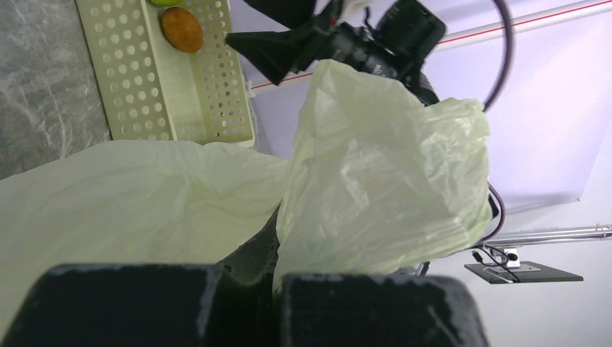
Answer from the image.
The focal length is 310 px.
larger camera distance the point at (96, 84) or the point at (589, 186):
the point at (589, 186)
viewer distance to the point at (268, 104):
808 millimetres
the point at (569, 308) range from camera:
1105 millimetres
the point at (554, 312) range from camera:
1125 millimetres
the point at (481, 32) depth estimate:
511 millimetres
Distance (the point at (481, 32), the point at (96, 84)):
562 millimetres
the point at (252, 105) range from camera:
751 millimetres
